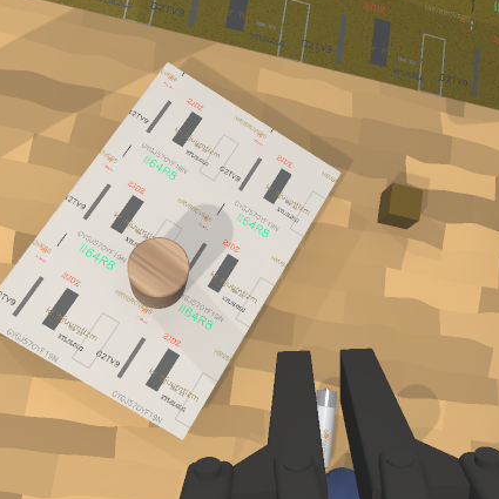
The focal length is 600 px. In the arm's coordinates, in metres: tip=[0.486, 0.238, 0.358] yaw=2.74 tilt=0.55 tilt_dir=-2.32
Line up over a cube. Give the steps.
Cube: at (399, 206)
Going straight down, the gripper lands at: (219, 390)
Offset right in the picture: about 0.129 m
Offset up in the picture: about 0.128 m
Picture right, in the arm's axes = (cos(yaw), sin(yaw)) = (cos(2.74), sin(2.74)) = (-0.920, 0.391)
Picture up, in the arm's axes = (-sin(yaw), cos(yaw)) = (-0.391, -0.920)
Move = offset right * picture right + offset up * picture up = 0.129 * (-0.920, 0.391) + 0.128 * (-0.391, -0.920) = (-0.169, -0.067) m
Target = tip + move = (0.486, 0.238) + (-0.169, -0.067) = (0.317, 0.171) m
Distance to move = sqrt((-0.169)^2 + (-0.067)^2) = 0.182 m
Lined up already (within 0.02 m)? 0.182 >= 0.02, so no
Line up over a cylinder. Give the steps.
Cylinder: at (157, 271)
Going straight down, the gripper lands at: (219, 390)
Offset right in the picture: about -0.042 m
Offset up in the picture: about 0.067 m
Picture right, in the arm's axes = (cos(yaw), sin(yaw)) = (cos(2.74), sin(2.74)) = (-0.920, 0.391)
Picture up, in the arm's axes = (-sin(yaw), cos(yaw)) = (-0.391, -0.920)
Move = offset right * picture right + offset up * picture up = -0.042 * (-0.920, 0.391) + 0.067 * (-0.391, -0.920) = (0.012, -0.078) m
Target = tip + move = (0.486, 0.238) + (0.012, -0.078) = (0.498, 0.160) m
Distance to move = sqrt(0.012^2 + (-0.078)^2) = 0.079 m
Lined up already (within 0.02 m)? 0.079 >= 0.02, so no
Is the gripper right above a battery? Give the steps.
Battery: at (326, 419)
Going straight down, the gripper lands at: (219, 390)
Offset right in the picture: about 0.071 m
Offset up in the picture: about -0.021 m
Picture right, in the arm's axes = (cos(yaw), sin(yaw)) = (cos(2.74), sin(2.74)) = (-0.920, 0.391)
Picture up, in the arm's axes = (-sin(yaw), cos(yaw)) = (-0.391, -0.920)
Move = offset right * picture right + offset up * picture up = 0.071 * (-0.920, 0.391) + (-0.021) * (-0.391, -0.920) = (-0.057, 0.047) m
Target = tip + move = (0.486, 0.238) + (-0.057, 0.047) = (0.429, 0.285) m
Distance to move = sqrt((-0.057)^2 + 0.047^2) = 0.074 m
Lined up (within 0.02 m)? 0.074 >= 0.02, so no
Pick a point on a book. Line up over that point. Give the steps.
Book: at (187, 197)
Going straight down, the gripper lands at: (219, 390)
Offset right in the picture: about -0.023 m
Offset up in the picture: about 0.127 m
Picture right, in the arm's axes = (cos(yaw), sin(yaw)) = (cos(2.74), sin(2.74)) = (-0.920, 0.391)
Picture up, in the arm's axes = (-sin(yaw), cos(yaw)) = (-0.391, -0.920)
Move = offset right * picture right + offset up * picture up = -0.023 * (-0.920, 0.391) + 0.127 * (-0.391, -0.920) = (-0.028, -0.126) m
Target = tip + move = (0.486, 0.238) + (-0.028, -0.126) = (0.458, 0.112) m
Distance to move = sqrt((-0.028)^2 + (-0.126)^2) = 0.129 m
Lined up already (within 0.02 m)? 0.129 >= 0.02, so no
